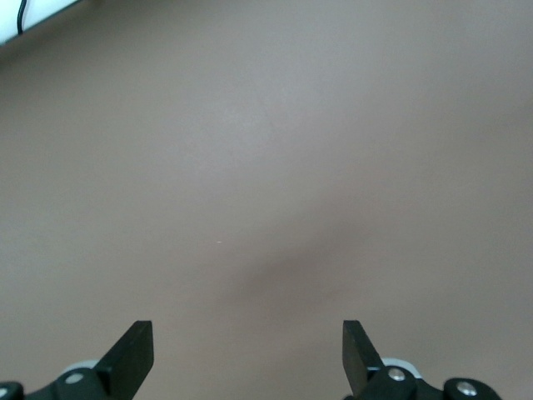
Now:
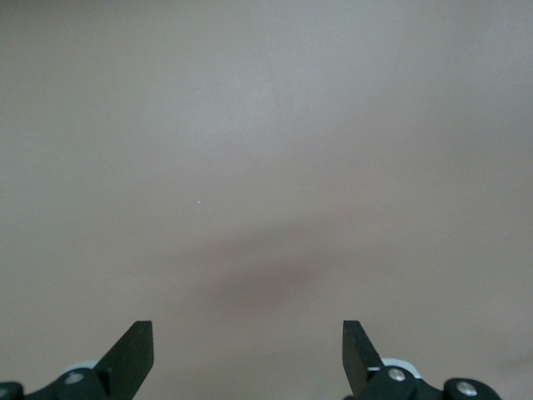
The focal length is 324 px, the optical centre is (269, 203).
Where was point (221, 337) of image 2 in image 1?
[278, 371]
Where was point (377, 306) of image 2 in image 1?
[430, 305]
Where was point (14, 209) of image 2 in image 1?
[57, 292]
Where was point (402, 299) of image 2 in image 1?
[455, 292]
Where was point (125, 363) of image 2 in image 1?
on the gripper
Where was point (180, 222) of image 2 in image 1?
[211, 268]
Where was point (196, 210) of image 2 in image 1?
[223, 252]
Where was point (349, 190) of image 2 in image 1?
[370, 195]
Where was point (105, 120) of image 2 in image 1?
[117, 189]
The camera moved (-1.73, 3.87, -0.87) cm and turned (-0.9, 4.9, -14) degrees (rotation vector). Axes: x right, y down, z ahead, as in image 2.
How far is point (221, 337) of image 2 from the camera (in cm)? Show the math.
Match in image 1: (278, 371)
Lens distortion: small
With the camera's turn undone = (278, 371) rotated by (0.9, -4.9, 14) degrees = (210, 360)
Disparity in y = 360 - 337 = 23 px
Pixels from centre = 360 - 203 = 157 px
Depth = (focal length · move down - pixels from centre · move ahead) / disparity = (324 · 3.87 - 157 · (-0.87)) / 23 = (1253.88 - (-136.59)) / 23 = 1390.47 / 23 = 60.5 cm
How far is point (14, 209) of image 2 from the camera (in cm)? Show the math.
Match in image 1: (57, 292)
Lens distortion: small
With the camera's turn undone = (57, 292) rotated by (0.9, -4.9, 14) degrees = (0, 232)
Disparity in y = 232 - 209 = 23 px
Pixels from centre = 232 - 203 = 29 px
Depth = (focal length · move down - pixels from centre · move ahead) / disparity = (324 · 3.87 - 29 · (-0.87)) / 23 = (1253.88 - (-25.23)) / 23 = 1279.11 / 23 = 55.6 cm
